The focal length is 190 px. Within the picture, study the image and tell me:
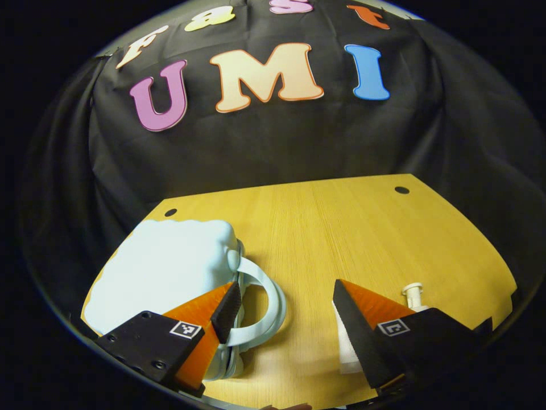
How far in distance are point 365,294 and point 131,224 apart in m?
1.12

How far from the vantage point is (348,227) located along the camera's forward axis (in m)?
0.39

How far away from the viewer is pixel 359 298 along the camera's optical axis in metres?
0.10

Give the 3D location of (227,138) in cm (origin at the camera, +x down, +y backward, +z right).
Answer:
(-26.1, -57.7, -15.9)

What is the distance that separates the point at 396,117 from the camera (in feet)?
1.57

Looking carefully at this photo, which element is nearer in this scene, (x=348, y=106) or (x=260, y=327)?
(x=260, y=327)

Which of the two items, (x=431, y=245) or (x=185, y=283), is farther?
(x=431, y=245)

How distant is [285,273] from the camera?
314mm

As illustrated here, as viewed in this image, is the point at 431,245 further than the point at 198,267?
Yes

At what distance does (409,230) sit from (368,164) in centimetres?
36.8

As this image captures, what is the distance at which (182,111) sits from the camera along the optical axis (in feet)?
1.67

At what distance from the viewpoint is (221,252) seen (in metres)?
0.22

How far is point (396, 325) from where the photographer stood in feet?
0.19

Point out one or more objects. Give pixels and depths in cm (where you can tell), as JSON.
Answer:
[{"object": "small pale blue suitcase", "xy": [162, 273]}, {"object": "curved handle", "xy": [264, 307]}, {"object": "white skin care bottle", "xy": [412, 296], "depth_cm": 17.9}, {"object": "wooden table", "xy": [321, 228], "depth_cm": 41.2}]

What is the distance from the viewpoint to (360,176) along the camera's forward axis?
638 mm

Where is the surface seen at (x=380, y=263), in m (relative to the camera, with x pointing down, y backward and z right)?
(0.125, -0.281, 0.199)

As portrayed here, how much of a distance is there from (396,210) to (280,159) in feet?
1.38

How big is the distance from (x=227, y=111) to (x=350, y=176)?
518 mm
